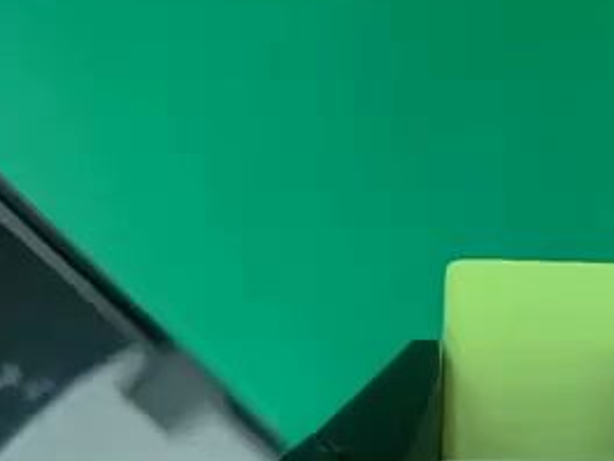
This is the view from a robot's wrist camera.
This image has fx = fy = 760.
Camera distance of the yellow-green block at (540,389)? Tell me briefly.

Looks like 9.4 centimeters.

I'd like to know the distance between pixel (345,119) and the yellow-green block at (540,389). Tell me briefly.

Around 13.0 centimeters, point to point.

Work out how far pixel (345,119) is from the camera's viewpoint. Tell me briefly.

21.2 centimeters, roughly.

